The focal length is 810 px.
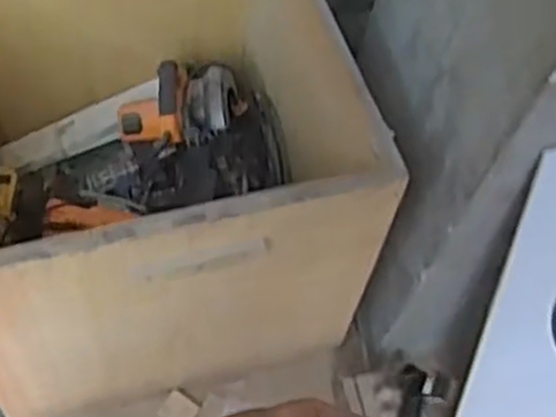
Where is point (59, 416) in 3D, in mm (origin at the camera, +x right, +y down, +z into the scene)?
(-400, 377, 1432)

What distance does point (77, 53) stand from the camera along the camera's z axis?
5.126 feet

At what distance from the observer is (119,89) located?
1.663 metres

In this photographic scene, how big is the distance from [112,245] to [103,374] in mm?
422

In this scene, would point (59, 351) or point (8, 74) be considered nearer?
point (59, 351)

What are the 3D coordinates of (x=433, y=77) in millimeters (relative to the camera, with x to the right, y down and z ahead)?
(210, -183, 1157)

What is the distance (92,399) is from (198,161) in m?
0.487

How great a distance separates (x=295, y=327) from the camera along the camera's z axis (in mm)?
1442

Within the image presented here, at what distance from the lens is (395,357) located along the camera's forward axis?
151.5 cm

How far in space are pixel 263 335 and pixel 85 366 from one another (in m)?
0.325

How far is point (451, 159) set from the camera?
1.132 metres

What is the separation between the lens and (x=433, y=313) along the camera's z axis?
1361mm

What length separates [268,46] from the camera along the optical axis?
1.523 meters

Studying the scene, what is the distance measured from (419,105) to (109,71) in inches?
27.79

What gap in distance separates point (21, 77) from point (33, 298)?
684 mm

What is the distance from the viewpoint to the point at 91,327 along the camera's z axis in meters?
1.151

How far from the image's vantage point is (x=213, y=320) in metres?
1.313

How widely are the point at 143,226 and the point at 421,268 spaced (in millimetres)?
471

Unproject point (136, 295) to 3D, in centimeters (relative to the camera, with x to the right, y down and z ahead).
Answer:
(-20.0, 12.1, 111.0)
